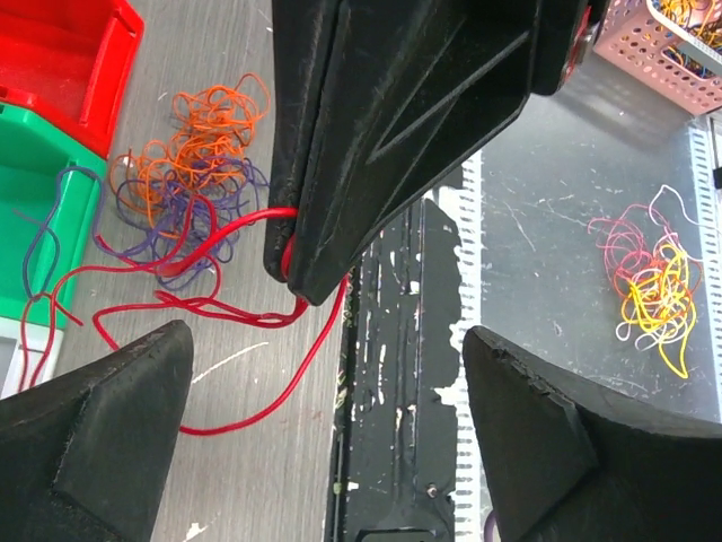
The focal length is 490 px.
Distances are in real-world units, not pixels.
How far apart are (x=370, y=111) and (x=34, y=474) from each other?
3.27 inches

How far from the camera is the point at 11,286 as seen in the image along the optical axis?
31.9cm

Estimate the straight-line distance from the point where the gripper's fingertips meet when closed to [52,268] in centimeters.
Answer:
23.8

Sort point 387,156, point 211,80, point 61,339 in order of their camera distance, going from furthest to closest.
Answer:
point 211,80 > point 61,339 > point 387,156

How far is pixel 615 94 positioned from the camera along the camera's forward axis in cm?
62.6

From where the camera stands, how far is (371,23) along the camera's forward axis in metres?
0.089

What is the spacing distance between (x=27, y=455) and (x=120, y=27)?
1.224ft

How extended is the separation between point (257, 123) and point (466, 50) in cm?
33.9

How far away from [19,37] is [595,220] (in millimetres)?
576

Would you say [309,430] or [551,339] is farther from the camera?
[551,339]

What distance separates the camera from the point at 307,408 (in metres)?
0.390

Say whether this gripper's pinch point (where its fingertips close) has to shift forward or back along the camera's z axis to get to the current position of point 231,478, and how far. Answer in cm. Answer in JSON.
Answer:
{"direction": "forward", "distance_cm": 20.7}

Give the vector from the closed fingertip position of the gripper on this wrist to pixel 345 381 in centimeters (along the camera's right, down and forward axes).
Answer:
(-0.2, 7.4, 26.1)

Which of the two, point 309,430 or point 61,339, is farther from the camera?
point 309,430

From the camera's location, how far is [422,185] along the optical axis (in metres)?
0.130

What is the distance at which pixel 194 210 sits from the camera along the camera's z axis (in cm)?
38.2

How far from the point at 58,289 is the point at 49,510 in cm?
27.1

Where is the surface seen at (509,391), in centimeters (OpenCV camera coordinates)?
(3.3, 2.7, 11.1)

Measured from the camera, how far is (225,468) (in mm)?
356

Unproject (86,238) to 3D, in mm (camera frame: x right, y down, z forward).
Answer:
(-203, -24, 348)

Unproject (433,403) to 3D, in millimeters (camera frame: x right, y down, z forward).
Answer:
(64, 117, 434)

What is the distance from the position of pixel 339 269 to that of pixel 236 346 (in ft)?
0.907

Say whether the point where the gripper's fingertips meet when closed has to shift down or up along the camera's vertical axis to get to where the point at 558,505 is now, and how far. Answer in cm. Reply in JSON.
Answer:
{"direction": "down", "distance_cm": 2.3}

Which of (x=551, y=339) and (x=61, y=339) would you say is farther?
(x=551, y=339)

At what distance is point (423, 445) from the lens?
422 millimetres

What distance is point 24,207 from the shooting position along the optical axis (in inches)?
13.09

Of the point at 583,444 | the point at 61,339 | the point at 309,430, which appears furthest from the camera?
the point at 309,430
